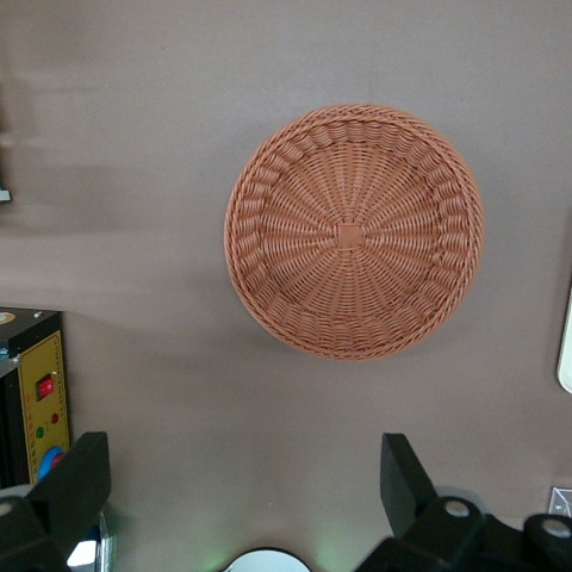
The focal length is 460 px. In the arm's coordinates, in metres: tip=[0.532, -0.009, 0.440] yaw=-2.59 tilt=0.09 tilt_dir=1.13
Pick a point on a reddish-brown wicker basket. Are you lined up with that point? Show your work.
Reddish-brown wicker basket: at (355, 221)
Going straight down, the gripper lands at: (298, 260)
Offset right in the image ≈ 0.070 m
Offset up in the image ≈ 0.049 m
Image right, in the arm's axes = (cos(yaw), sin(yaw)) = (cos(-2.59), sin(-2.59)) = (-0.852, -0.524)
Image up, in the arm's axes = (-sin(yaw), cos(yaw)) = (0.524, -0.852)
Move = offset right × image right + offset up × image up = 0.070 × (-0.852, -0.524) + 0.049 × (0.524, -0.852) = (-0.034, -0.078) m
New position = tip + move = (0.532, -0.009) + (-0.034, -0.078) = (0.498, -0.087) m
Length of the move = √((-0.034)² + (-0.078)²) = 0.085 m
Lined up (within 0.02 m)? 0.085 ≥ 0.02, so no
